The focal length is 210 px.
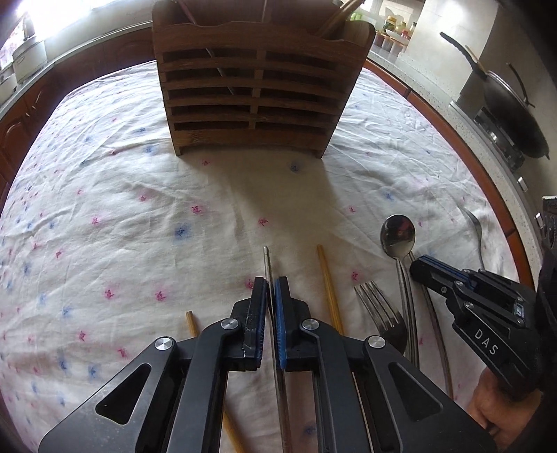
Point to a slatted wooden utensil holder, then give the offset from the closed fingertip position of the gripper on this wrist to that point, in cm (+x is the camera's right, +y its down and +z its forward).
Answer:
(254, 94), offset (-1.0, -13.4, 0.7)

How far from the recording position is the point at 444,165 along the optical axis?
10.06 inches

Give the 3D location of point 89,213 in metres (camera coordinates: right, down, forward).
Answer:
(-0.149, -0.012, 0.134)

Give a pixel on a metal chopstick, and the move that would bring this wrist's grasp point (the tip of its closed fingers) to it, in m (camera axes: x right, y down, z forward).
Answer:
(267, 260), offset (0.000, -0.014, 0.009)

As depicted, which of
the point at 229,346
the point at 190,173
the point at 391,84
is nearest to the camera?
the point at 229,346

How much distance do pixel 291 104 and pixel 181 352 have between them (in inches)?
6.78

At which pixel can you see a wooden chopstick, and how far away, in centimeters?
(327, 282), 13.8 centimeters

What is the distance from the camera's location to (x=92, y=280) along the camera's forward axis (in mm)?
111

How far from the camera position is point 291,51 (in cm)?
10.7

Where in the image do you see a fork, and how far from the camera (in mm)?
[378,307], 134 mm

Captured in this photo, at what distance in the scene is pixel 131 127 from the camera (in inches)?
7.47

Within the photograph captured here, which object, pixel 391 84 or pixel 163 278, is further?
pixel 391 84

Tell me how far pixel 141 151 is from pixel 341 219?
0.637 ft

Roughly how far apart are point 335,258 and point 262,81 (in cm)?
13.8

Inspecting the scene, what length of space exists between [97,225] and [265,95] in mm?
165

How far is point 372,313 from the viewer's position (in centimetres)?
13.2

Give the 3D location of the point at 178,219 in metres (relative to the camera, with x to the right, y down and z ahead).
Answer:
(-0.064, -0.006, 0.145)

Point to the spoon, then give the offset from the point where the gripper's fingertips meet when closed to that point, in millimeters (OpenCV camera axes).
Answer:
(398, 235), offset (106, -29, 22)

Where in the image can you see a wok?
(515, 112)

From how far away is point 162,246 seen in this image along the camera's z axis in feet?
0.439

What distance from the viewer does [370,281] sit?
0.144 metres

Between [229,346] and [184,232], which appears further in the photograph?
[184,232]

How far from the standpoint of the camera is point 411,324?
13.0 cm
